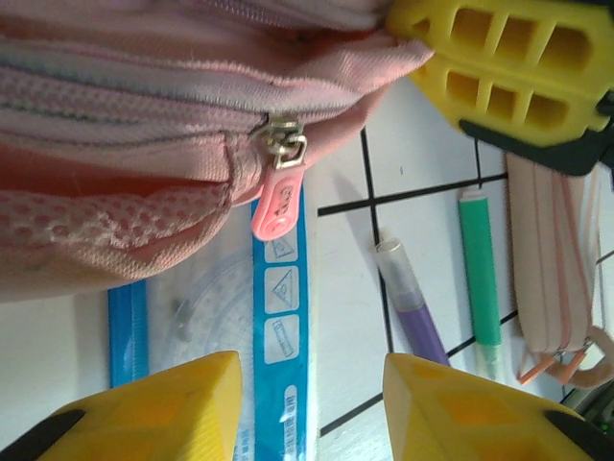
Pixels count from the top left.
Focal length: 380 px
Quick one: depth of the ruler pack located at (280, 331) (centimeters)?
I'd estimate 15.5 centimeters.
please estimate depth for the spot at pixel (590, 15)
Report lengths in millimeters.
It's about 81 millimeters away.
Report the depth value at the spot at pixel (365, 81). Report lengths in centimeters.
10.3 centimeters from the camera.
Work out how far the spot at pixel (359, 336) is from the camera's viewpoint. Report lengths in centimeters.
Its depth is about 18.7 centimeters.
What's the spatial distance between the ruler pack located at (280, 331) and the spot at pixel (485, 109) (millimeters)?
Roughly 109 millimeters.
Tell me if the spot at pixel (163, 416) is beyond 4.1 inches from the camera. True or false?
False
